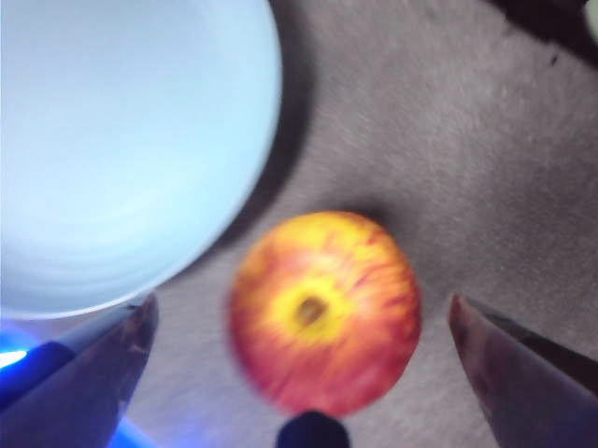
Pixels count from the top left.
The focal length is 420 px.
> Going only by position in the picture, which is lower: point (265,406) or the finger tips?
point (265,406)
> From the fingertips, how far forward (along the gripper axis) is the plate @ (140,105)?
9.4 centimeters
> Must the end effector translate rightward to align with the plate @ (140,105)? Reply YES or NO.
NO
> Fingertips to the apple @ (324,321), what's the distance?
0.9 centimeters
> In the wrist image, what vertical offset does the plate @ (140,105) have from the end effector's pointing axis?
5.2 centimeters up
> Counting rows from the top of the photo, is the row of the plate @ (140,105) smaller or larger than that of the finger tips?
smaller
